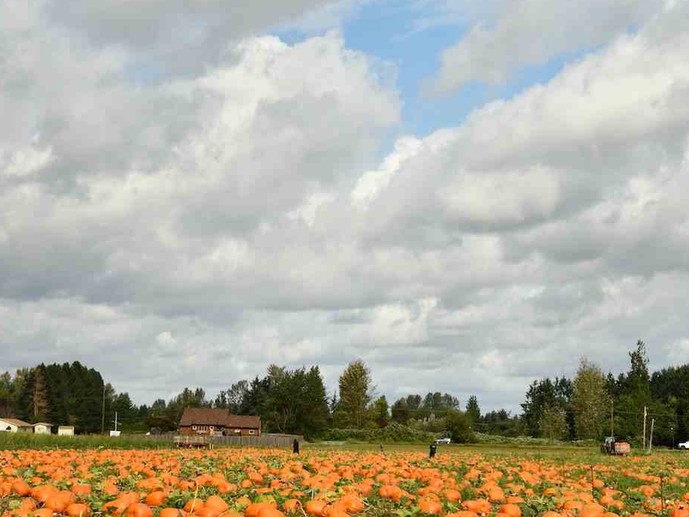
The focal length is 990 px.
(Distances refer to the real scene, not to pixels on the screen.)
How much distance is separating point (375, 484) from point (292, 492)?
1838 mm

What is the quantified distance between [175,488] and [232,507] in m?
2.57

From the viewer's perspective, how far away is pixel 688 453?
4924 cm

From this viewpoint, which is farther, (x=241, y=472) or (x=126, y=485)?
(x=241, y=472)

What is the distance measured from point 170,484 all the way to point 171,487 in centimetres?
40

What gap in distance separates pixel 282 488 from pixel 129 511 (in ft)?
12.0

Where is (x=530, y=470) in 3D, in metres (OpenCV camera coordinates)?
(3.51, 4.03, 18.83)

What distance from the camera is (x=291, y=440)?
61407 millimetres

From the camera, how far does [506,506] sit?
34.2ft

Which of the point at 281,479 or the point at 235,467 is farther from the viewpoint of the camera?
the point at 235,467

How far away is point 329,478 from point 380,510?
298 centimetres

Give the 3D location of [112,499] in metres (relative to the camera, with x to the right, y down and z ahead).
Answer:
(-2.68, 2.79, 11.61)

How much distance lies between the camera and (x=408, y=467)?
59.5ft

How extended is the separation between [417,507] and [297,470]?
594 cm

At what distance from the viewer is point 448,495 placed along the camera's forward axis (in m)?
12.2

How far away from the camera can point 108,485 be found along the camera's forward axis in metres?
13.1

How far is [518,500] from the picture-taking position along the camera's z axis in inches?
501

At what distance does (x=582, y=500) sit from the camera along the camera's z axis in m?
11.7

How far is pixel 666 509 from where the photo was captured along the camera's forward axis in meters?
11.5

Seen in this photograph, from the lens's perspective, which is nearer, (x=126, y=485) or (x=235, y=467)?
(x=126, y=485)

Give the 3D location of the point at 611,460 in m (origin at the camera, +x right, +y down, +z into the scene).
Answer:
(8.40, 6.37, 31.24)
